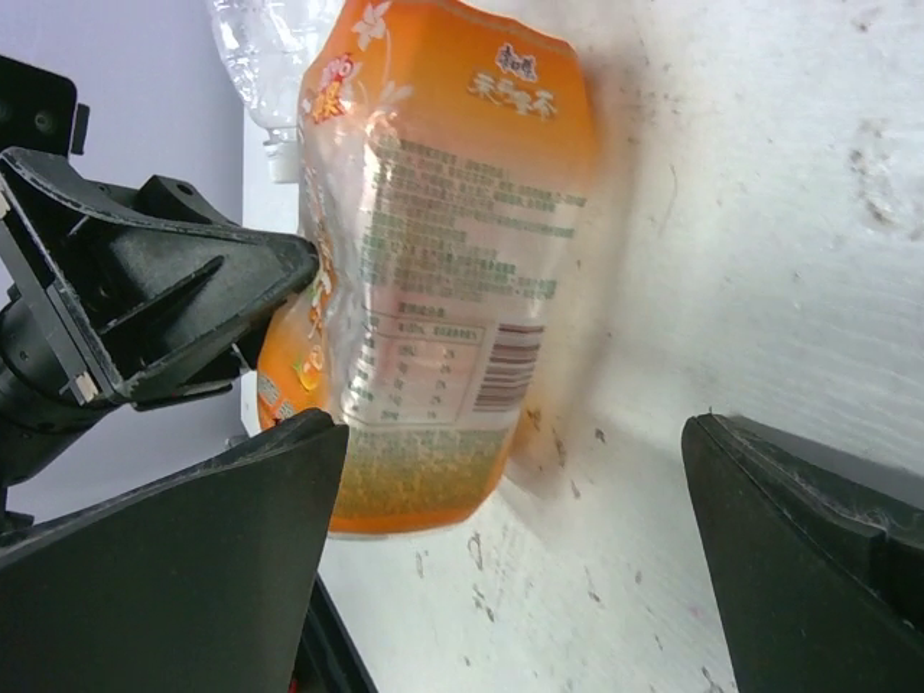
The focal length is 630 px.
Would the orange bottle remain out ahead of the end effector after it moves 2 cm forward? Yes.
